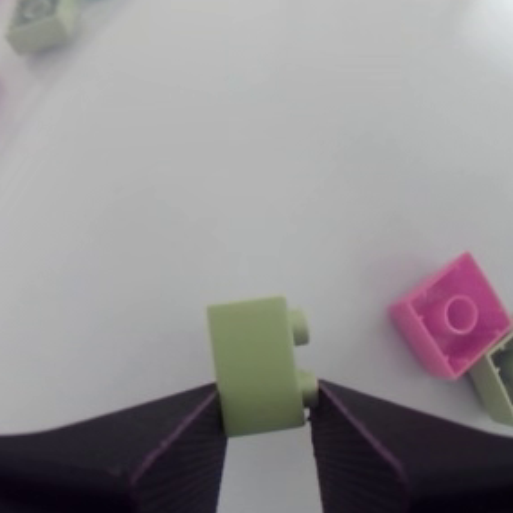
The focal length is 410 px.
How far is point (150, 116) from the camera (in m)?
0.159
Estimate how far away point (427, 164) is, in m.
0.158
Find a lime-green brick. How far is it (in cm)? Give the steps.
Location: (269, 389)
Opposite edges: (255, 301), (273, 429)
Apparent size = √((273 - 255)² + (429 - 301)²) = 129 px
Actual size ≈ 3.0 cm
Distance = focal length · actual size / apparent size = 410 · 3.0 / 129 = 9.5 cm
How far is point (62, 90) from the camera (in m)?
0.161
